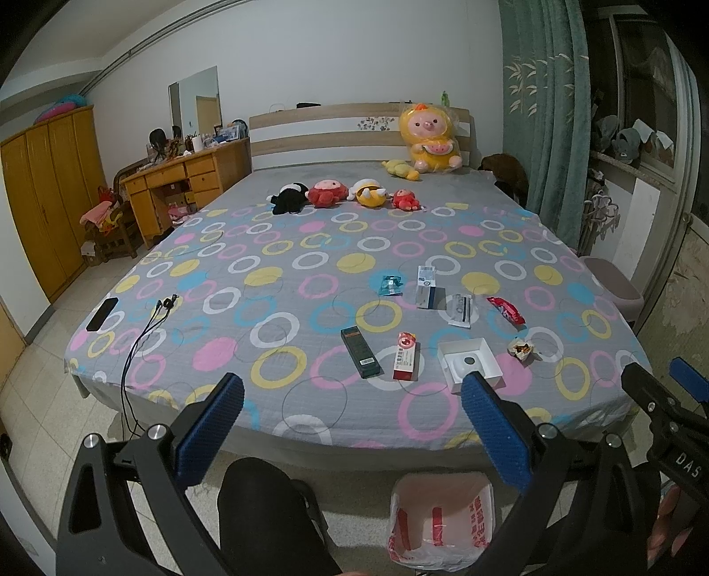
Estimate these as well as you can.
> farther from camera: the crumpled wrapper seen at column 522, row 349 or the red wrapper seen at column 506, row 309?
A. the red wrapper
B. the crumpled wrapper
A
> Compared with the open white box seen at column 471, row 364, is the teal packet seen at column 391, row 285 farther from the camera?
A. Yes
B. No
A
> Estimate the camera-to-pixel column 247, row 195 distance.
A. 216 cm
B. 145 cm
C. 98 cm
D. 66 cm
B
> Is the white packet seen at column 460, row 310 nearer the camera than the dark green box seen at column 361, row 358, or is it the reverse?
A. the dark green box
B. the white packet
A
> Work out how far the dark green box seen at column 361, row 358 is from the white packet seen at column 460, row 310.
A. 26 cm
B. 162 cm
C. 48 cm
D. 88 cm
A
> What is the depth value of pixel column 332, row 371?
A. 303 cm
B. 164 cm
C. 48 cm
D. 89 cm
C
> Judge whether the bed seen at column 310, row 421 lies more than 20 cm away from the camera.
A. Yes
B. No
A
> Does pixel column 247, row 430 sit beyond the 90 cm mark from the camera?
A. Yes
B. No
B
